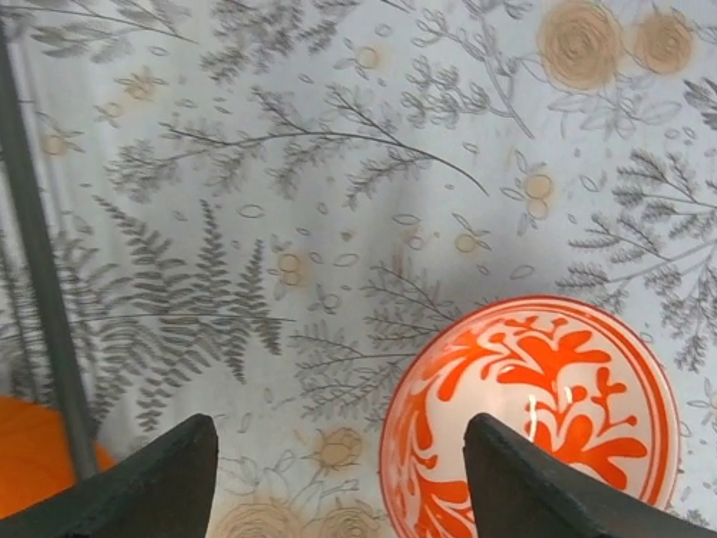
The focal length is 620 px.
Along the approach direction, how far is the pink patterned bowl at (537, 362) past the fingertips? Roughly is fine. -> about 7 centimetres
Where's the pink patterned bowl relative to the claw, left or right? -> right
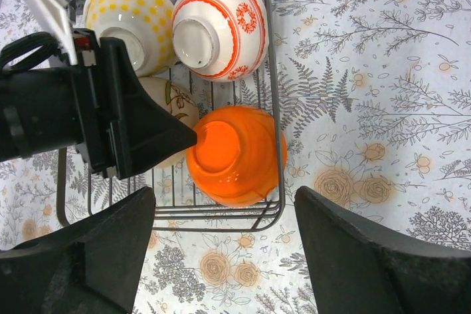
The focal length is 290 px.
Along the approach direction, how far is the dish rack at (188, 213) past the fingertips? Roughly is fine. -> about 10 centimetres
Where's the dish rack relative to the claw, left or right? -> left
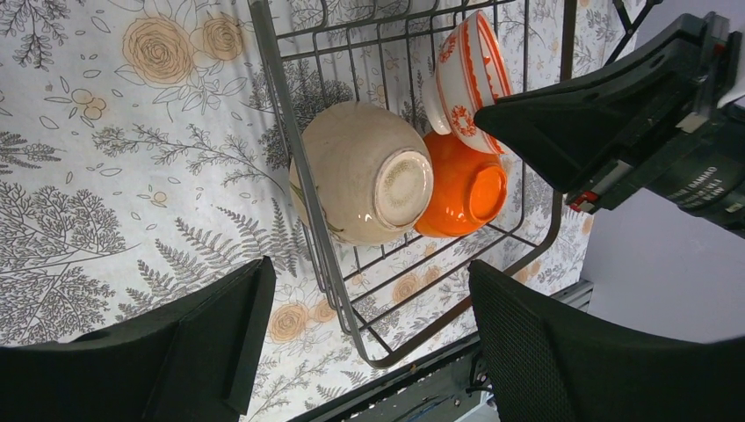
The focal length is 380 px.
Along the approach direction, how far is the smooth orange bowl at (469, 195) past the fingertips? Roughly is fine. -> about 15 centimetres
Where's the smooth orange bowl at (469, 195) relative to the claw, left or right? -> right
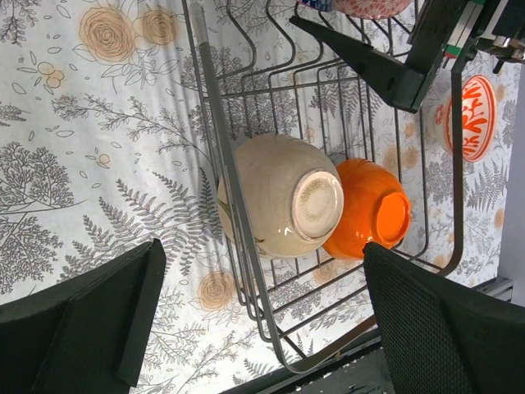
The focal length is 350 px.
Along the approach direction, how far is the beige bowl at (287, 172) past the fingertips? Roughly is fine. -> about 11 centimetres
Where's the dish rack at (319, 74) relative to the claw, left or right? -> right
